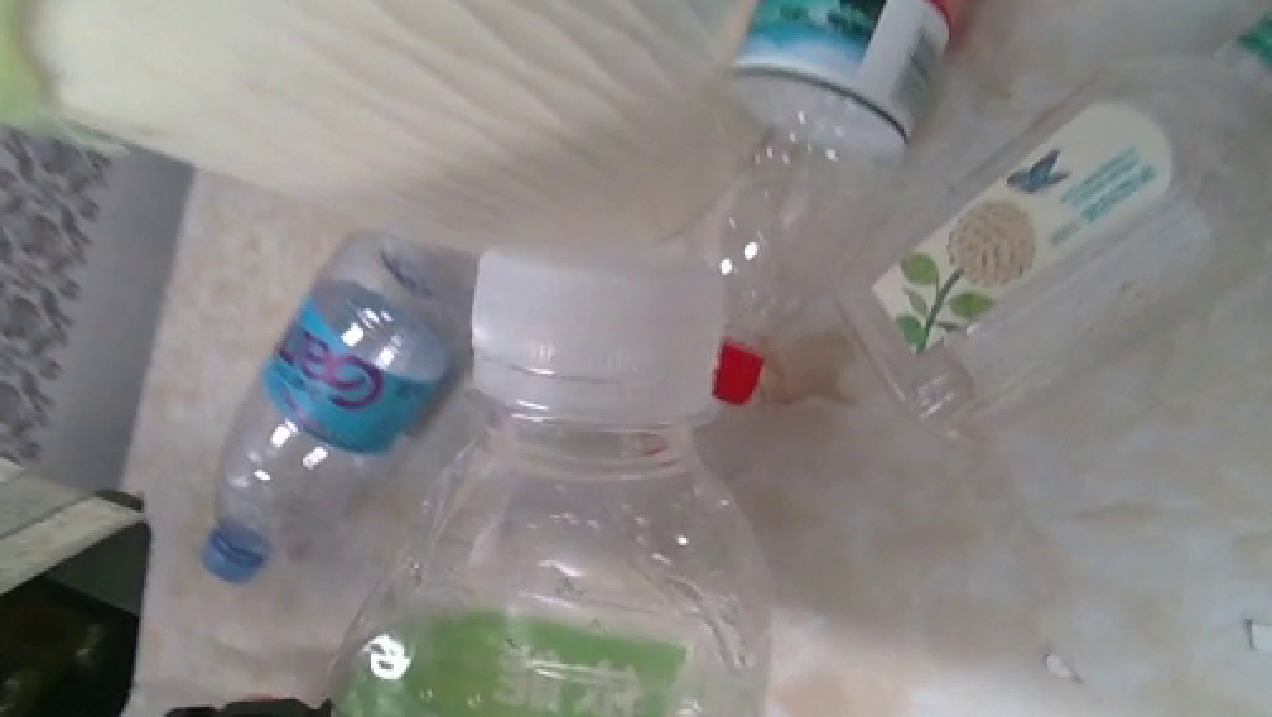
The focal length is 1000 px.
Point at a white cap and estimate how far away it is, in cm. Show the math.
Position in the image: (581, 334)
Edge pixels: (473, 337), (720, 337)
Apparent span = 720 − 473 = 247 px
True span ≈ 3.2 cm
Distance from the camera = focal length × true span ÷ apparent span = 1000 × 3.2 ÷ 247 = 13.0 cm
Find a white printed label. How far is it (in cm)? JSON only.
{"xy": [1104, 167], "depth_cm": 24.2}
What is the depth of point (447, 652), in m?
0.122
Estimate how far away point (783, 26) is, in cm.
30.8
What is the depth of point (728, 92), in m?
0.352
